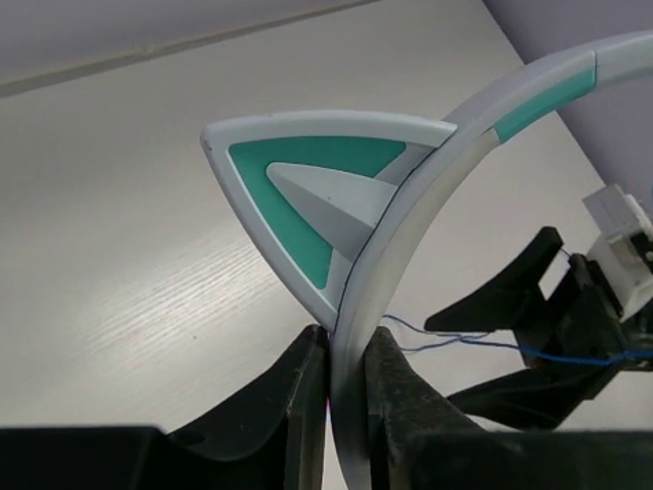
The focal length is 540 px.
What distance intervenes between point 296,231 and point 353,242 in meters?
0.01

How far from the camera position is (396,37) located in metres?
0.76

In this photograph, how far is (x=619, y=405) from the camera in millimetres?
665

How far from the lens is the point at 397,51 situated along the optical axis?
747mm

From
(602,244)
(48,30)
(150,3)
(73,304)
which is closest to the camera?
(602,244)

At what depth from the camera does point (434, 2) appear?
81.9 centimetres

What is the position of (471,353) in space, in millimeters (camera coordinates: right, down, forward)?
(170, 126, 611)

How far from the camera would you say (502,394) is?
35.1 centimetres

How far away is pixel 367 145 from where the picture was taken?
0.367 ft

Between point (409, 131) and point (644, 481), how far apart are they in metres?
0.09

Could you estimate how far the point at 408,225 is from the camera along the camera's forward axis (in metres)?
0.11

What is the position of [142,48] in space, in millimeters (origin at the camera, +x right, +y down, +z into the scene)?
(-195, -209, 602)

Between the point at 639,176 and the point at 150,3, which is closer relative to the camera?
the point at 150,3

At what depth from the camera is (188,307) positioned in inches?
20.23

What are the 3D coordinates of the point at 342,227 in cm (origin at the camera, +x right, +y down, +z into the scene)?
(0.4, -0.4, 11.6)

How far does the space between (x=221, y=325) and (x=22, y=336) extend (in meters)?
0.16

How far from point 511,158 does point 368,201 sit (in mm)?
696

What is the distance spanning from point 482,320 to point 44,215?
15.46 inches

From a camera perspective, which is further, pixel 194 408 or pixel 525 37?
pixel 525 37

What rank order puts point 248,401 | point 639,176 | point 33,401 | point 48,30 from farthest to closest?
1. point 639,176
2. point 48,30
3. point 33,401
4. point 248,401

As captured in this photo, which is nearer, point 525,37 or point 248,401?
point 248,401

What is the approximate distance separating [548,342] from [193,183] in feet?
1.23

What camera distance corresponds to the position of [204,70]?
0.62m
